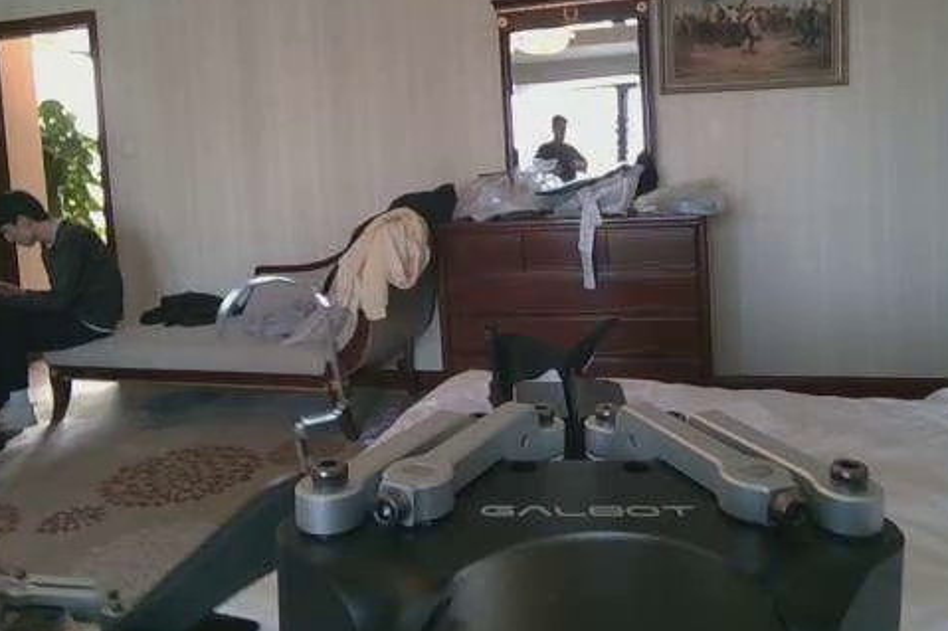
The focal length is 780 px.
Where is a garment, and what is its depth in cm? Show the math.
Position in the image: (388, 254)
Opposite edges: (346, 307), (421, 217)
Size in the image = √((421 − 346)² + (307 − 217)²) = 117 px
Real size ≈ 48.1 cm
Depth = focal length × real size ÷ size in the image = 780 × 48.1 ÷ 117 = 320.7 cm
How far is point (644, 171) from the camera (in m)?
3.48
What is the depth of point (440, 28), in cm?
385.0
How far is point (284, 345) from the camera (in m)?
3.41
